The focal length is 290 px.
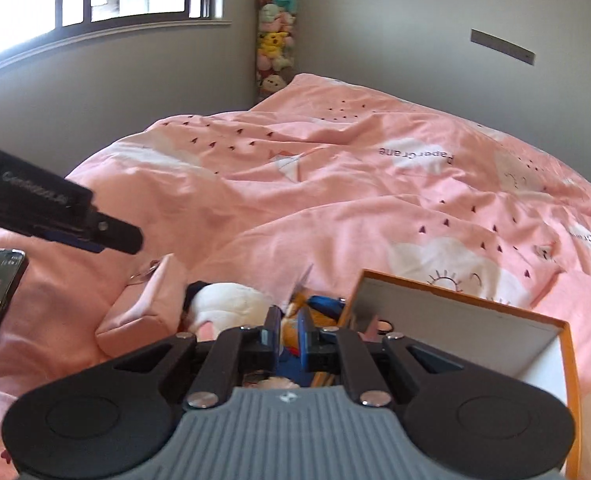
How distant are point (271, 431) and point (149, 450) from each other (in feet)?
0.077

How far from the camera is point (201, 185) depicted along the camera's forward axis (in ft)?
1.285

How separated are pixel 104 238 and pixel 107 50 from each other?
1357 mm

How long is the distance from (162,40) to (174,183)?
1310mm

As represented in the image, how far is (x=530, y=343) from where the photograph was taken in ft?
0.651

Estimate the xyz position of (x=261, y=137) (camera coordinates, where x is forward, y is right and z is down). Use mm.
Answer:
(577, -69, -210)

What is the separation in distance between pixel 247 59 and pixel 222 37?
28.5cm

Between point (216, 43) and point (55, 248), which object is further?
point (216, 43)

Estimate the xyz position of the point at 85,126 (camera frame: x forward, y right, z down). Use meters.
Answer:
(0.984, -0.918, -0.506)

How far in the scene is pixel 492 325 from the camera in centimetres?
20.8

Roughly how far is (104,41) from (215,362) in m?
1.458

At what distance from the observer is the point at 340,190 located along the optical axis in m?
0.468

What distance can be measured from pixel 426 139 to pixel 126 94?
50.65 inches

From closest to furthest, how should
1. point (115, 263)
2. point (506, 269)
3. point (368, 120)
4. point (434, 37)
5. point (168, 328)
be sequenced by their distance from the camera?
point (168, 328), point (115, 263), point (506, 269), point (368, 120), point (434, 37)

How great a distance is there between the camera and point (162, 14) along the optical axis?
112.2 cm

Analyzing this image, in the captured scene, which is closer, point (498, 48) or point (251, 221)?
point (251, 221)

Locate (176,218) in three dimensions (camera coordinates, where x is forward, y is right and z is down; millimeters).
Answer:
(352, -150, -27)

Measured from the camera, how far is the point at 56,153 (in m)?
0.900

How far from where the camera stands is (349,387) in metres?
0.060

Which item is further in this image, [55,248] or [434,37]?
[434,37]

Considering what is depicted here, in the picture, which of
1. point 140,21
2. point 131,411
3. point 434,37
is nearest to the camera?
point 131,411

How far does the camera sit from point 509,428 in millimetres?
38

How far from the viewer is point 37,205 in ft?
0.275
